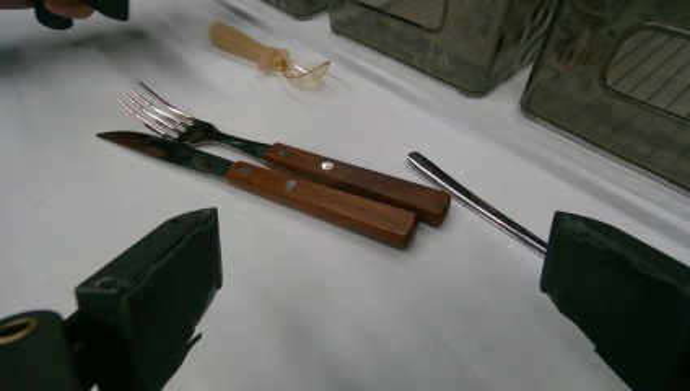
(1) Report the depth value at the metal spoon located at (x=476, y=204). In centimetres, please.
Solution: 17
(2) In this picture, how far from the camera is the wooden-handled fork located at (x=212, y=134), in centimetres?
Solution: 21
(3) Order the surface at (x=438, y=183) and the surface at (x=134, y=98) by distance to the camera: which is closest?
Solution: surface at (x=438, y=183)
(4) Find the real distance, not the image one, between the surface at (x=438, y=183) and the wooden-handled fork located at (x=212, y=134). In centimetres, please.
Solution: 13
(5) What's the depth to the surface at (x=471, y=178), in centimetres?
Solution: 18
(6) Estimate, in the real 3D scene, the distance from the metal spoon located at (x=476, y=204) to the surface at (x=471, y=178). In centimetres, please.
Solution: 2
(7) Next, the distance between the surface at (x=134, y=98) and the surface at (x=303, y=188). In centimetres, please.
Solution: 17
